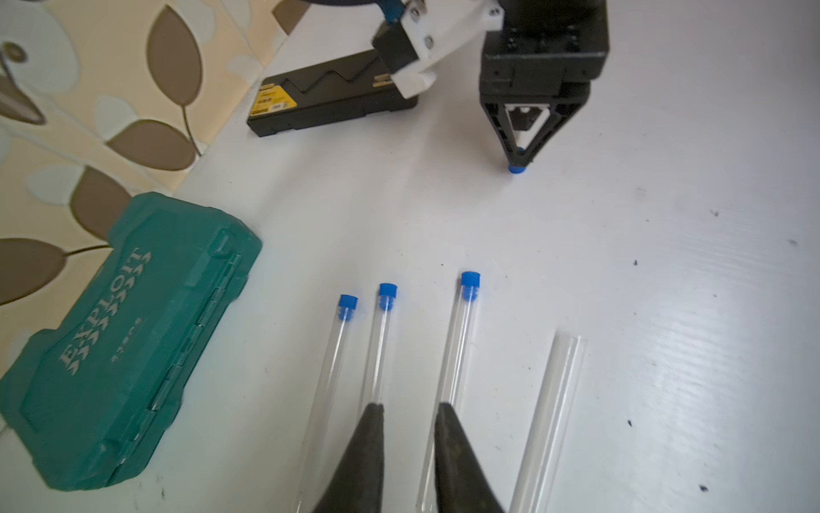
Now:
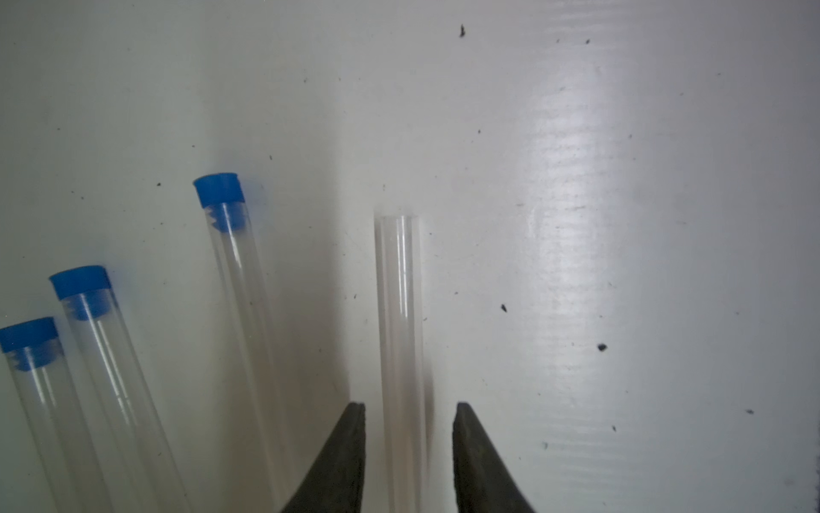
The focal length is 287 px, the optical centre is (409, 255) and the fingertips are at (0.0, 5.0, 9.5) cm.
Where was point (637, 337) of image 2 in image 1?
[735, 496]
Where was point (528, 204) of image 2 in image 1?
[659, 366]
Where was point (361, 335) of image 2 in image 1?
[525, 393]
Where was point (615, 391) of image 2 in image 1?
out of view
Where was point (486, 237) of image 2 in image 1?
[626, 373]
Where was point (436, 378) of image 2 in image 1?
[566, 445]
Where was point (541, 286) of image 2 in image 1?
[660, 421]
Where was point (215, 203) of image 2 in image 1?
[467, 284]
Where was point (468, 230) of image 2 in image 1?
[615, 364]
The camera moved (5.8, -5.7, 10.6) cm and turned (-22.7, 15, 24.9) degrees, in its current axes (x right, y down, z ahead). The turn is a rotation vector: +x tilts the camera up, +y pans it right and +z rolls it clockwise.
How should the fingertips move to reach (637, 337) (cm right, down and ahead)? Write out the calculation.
Same point in image 1: (735, 496)
Lens distortion: small, but non-square pixels can throw off triangulation
Depth by eye ≈ 11.1 cm
Right of the camera ≈ 8.9 cm
Down from the camera ≈ 3.0 cm
From the fingertips = (right, down, depth) - fingertips = (8.9, 3.0, 11.1) - (0.0, 5.0, 9.5) = (8.9, -2.0, 1.6) cm
Between the fingers? no
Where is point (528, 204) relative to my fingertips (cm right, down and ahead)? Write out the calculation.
Same point in image 1: (659, 366)
Lens distortion: small, but non-square pixels can throw off triangulation
Depth by eye ≈ 11.2 cm
Right of the camera = (x - centre x) × depth / focal length = (528 - 409) × 11.2 / 287 = 4.6 cm
Down from the camera = (y - centre y) × depth / focal length = (204 - 255) × 11.2 / 287 = -2.0 cm
From the fingertips = (right, down, depth) - fingertips = (4.6, -2.0, 11.2) - (0.0, 5.0, 9.5) = (4.6, -7.0, 1.7) cm
Between the fingers? no
